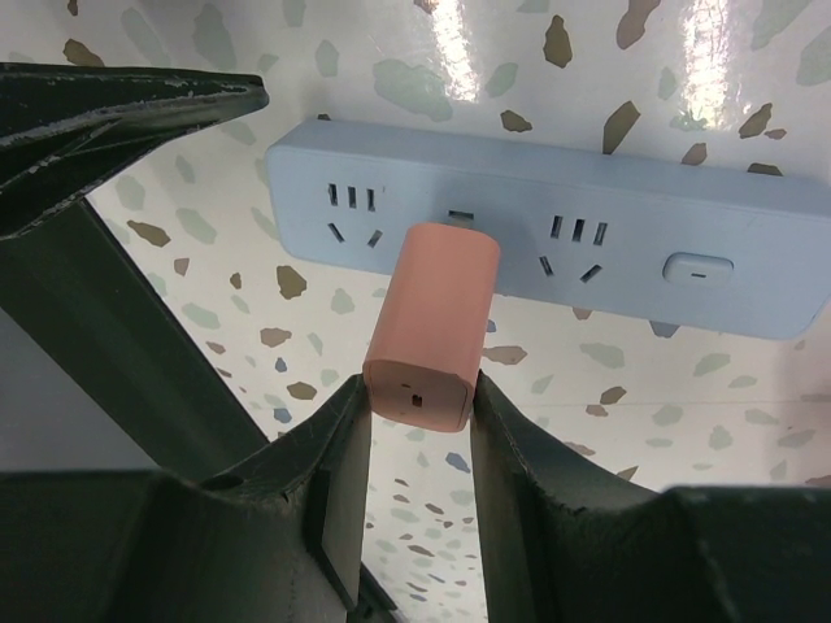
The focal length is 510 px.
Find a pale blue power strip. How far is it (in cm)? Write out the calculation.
Location: (545, 234)
Edge pixels: (539, 300), (558, 148)
Size in pixels = √((558 - 539)² + (300 - 148)²) = 153 px
Real size ≈ 4.8 cm
Distance = focal length · real size / size in pixels = 510 · 4.8 / 153 = 16.0 cm
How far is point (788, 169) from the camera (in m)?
0.150
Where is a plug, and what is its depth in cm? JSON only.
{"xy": [433, 325], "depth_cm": 12.1}
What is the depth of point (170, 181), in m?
0.209
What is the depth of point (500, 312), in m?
0.212
